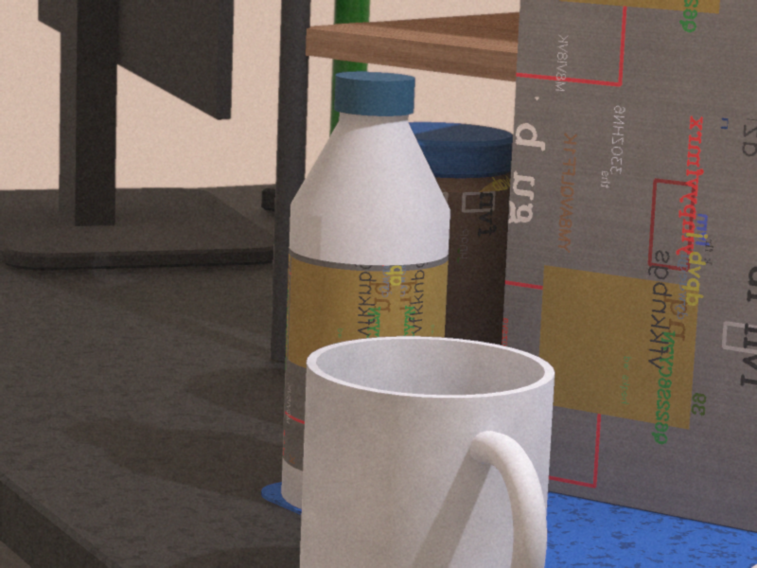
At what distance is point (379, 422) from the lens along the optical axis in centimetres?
66.7

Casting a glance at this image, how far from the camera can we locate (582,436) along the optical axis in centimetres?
84.3

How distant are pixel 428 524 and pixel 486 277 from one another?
0.749ft

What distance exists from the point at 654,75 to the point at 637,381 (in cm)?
11.8

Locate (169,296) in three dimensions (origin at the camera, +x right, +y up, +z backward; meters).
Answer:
(-0.114, -0.007, -1.184)

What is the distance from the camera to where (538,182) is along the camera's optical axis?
2.738 feet

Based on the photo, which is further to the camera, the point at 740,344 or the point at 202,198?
the point at 202,198

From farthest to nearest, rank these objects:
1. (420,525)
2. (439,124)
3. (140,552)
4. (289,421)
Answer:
(439,124)
(289,421)
(140,552)
(420,525)

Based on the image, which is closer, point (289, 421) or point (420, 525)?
point (420, 525)

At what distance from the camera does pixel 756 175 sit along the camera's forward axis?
0.791 m

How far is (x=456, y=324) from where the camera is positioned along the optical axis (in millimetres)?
882

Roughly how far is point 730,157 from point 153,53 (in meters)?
0.506

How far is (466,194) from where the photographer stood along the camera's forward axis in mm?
871

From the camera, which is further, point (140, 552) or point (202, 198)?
point (202, 198)

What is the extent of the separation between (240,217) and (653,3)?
1.997ft

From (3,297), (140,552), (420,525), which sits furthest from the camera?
(3,297)

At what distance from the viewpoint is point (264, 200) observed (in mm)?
1459

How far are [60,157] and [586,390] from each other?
1.990 ft

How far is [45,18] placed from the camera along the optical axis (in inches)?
60.85

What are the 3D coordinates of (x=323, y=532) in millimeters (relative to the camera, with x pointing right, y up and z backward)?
(-18, -79, -688)

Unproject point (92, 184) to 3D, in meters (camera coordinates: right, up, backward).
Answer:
(-0.175, 0.061, -1.320)

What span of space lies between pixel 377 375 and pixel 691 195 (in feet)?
0.493

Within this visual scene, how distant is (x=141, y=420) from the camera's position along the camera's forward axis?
0.938 metres
